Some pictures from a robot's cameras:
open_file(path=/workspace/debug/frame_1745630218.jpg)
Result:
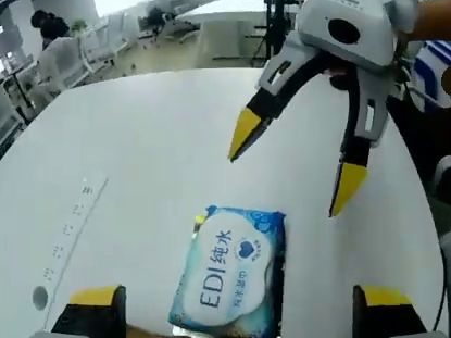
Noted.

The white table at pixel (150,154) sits 40.8 centimetres from the camera.
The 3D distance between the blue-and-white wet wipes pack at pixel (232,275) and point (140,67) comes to 333.8 centimetres.
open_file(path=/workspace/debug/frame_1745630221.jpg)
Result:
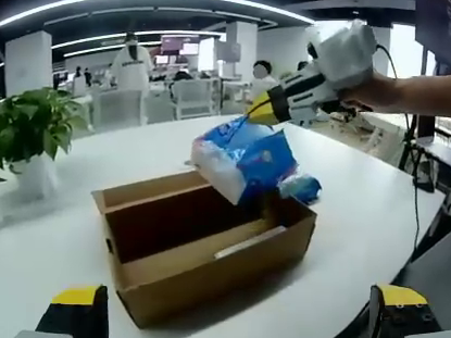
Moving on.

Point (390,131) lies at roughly 184.5 centimetres from the camera.
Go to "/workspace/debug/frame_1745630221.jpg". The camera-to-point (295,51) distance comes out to 566.0 centimetres.
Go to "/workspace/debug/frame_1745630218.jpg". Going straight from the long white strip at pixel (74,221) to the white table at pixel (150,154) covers 18.3 centimetres.
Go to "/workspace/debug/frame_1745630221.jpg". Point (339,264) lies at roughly 33.4 centimetres from the camera.
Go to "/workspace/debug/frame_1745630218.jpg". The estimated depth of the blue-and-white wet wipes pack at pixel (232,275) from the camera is 18.6 centimetres.
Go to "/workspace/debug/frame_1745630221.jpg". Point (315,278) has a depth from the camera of 31.1 centimetres.
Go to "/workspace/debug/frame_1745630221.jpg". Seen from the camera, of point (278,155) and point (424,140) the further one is point (424,140).
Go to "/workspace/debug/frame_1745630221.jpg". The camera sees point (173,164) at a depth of 69.3 centimetres.
